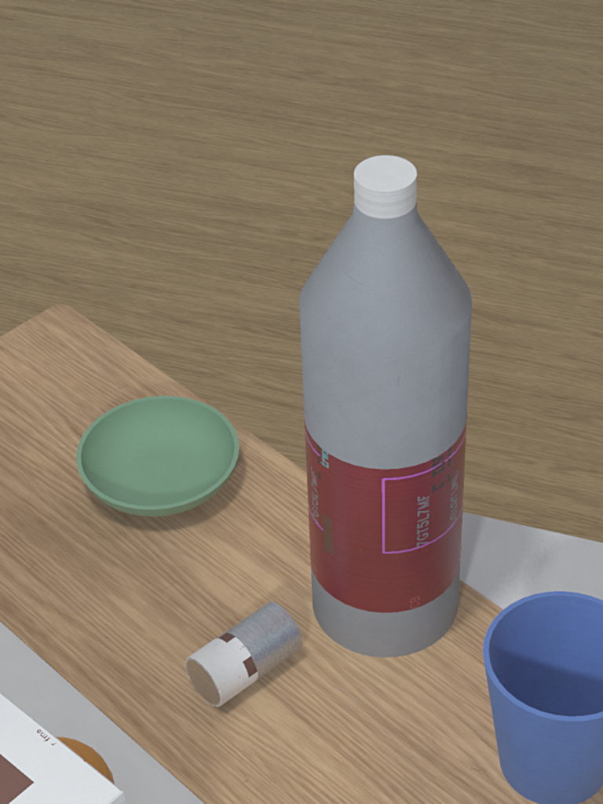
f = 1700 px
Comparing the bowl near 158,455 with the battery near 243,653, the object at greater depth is the bowl.
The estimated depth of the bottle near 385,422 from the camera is 86.6 cm.
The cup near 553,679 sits 93.8 cm from the camera.
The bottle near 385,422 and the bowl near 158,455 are 28.8 cm apart.
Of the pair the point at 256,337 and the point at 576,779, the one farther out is the point at 256,337.
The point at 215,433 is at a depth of 111.7 cm.
